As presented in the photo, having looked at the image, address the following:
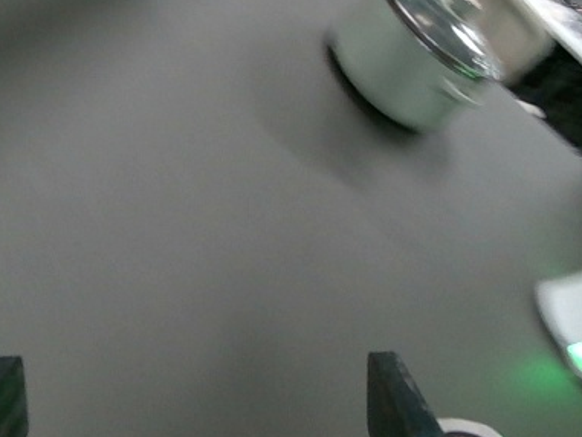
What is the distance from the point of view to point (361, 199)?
2.530ft

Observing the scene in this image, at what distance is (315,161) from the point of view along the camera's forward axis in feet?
2.47

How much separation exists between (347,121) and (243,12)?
22.1 cm

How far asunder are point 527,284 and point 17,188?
2.453ft

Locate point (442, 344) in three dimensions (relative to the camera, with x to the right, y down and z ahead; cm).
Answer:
(17.2, 14.3, 71.2)

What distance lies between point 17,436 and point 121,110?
481 mm

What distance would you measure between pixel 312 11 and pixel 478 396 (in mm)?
649

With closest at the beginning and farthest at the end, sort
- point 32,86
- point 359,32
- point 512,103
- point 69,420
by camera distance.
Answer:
1. point 69,420
2. point 32,86
3. point 359,32
4. point 512,103

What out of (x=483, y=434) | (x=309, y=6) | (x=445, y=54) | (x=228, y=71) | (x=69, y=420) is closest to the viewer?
(x=483, y=434)

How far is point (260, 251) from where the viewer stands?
60.6 centimetres

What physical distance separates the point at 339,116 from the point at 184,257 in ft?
1.32

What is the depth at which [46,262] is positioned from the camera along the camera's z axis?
0.45m

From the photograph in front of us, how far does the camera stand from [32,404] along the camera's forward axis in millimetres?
391

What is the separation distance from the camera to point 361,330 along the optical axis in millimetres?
639

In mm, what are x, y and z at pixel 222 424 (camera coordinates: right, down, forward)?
(-55, 160, 475)

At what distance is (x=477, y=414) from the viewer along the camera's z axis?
0.69m

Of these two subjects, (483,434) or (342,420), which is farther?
(342,420)

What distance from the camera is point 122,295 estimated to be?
47.7cm

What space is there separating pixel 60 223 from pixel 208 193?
6.65 inches

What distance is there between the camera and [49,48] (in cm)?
56.8

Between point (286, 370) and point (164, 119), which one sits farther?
point (164, 119)

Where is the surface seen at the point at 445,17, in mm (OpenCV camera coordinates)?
(232, -304, 894)

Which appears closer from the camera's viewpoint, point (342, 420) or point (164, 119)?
point (342, 420)
